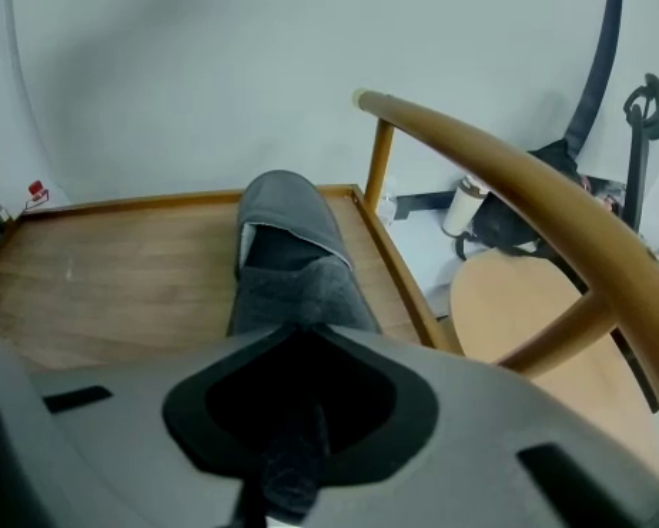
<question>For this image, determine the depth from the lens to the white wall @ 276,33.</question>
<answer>The white wall @ 276,33 lies at roughly 21.7 centimeters from the camera.</answer>
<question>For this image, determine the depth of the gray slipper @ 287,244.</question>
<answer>The gray slipper @ 287,244 lies at roughly 16.4 centimeters from the camera.</answer>
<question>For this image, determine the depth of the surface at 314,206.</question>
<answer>The surface at 314,206 lies at roughly 19.9 centimeters from the camera.</answer>
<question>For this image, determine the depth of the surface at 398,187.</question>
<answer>The surface at 398,187 lies at roughly 56.2 centimeters from the camera.</answer>
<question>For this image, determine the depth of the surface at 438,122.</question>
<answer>The surface at 438,122 lies at roughly 12.5 centimeters from the camera.</answer>
